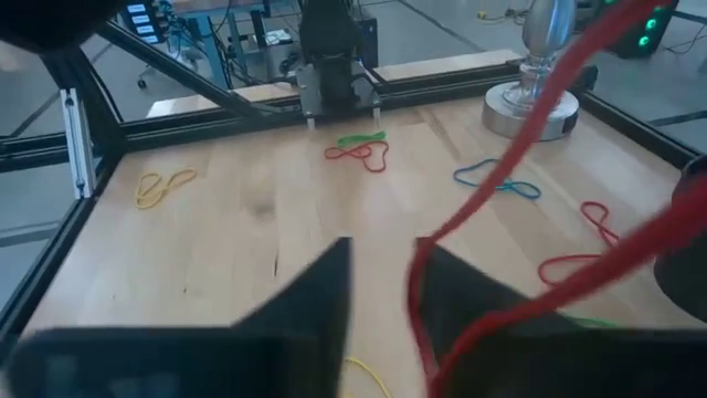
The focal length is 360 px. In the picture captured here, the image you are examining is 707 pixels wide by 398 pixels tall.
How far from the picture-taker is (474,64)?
714mm

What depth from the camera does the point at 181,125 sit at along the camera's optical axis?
58.0cm

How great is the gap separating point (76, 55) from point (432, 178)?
0.492 m

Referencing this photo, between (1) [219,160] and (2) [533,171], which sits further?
(1) [219,160]

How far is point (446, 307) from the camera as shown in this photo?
0.086m

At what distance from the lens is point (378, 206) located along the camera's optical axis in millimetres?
417

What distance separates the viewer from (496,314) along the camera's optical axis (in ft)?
0.206

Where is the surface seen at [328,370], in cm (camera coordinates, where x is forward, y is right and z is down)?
(7.1, -0.5, 3.4)

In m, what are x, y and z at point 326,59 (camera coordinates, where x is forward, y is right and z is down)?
(0.543, -0.042, -0.208)

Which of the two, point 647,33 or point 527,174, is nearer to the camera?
point 527,174

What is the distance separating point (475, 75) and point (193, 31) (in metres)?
1.821

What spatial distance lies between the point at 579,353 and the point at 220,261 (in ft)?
1.210

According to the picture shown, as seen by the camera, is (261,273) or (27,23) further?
(261,273)

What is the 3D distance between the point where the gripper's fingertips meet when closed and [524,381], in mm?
57

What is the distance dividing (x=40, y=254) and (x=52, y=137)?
0.878 feet

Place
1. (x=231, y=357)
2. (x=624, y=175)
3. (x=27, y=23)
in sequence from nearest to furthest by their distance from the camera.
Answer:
1. (x=231, y=357)
2. (x=27, y=23)
3. (x=624, y=175)

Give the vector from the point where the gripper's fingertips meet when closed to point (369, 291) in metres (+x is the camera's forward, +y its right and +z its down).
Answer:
(0.219, 0.004, 0.067)

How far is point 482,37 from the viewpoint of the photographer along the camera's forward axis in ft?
11.202

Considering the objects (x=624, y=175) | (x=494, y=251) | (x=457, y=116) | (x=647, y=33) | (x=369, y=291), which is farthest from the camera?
(x=647, y=33)

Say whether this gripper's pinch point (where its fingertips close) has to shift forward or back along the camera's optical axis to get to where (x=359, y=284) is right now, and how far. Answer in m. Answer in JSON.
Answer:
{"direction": "forward", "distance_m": 0.226}

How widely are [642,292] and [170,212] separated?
0.491m

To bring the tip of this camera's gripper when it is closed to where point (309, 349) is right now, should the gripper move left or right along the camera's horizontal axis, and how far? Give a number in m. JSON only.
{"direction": "left", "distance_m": 0.017}

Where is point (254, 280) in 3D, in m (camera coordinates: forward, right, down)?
(0.347, -0.096, 0.080)

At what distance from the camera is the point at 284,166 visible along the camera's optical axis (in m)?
0.496

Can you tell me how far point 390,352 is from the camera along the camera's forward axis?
0.283m

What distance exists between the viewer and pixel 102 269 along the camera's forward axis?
0.372 m

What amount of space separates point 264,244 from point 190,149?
25.7 cm
